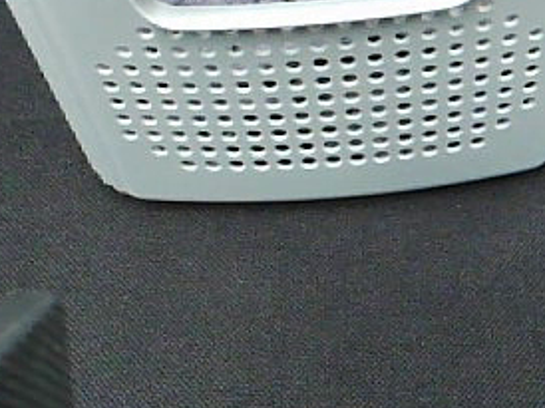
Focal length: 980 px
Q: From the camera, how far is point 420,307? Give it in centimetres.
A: It's roughly 40.0 centimetres from the lens.
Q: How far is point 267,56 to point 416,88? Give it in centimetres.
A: Approximately 5.9 centimetres.
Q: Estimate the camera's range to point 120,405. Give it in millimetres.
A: It's roughly 394 millimetres from the lens.
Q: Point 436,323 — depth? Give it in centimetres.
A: Depth: 39.5 centimetres.
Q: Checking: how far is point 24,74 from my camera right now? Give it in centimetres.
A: Roughly 50.6 centimetres from the viewpoint.
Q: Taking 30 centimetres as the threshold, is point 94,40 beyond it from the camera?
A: yes
